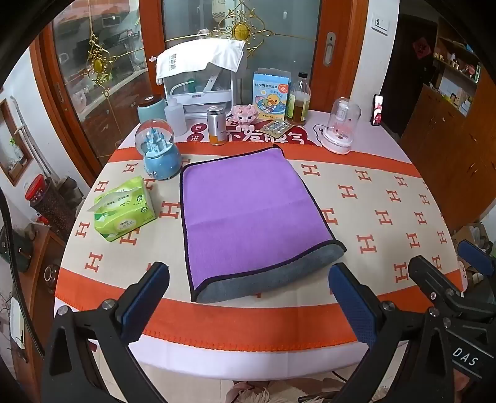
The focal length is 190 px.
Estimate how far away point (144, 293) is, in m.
0.077
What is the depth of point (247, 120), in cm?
56.5
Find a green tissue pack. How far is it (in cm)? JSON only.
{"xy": [124, 210], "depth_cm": 32.8}
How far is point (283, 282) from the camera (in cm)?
30.6
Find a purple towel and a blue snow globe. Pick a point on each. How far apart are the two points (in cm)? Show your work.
Purple towel: at (245, 214), depth ≈ 39.7 cm
Blue snow globe: at (160, 152), depth ≈ 40.8 cm
Gap across the image ≈ 25.1 cm
Depth gap = 40.8 - 39.7 = 1.1 cm
Straight-line distance = sqrt(gap across the image^2 + depth gap^2) = sqrt(25.1^2 + 1.1^2) = 25.1 cm
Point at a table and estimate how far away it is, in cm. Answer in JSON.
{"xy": [387, 198], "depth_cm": 43.9}
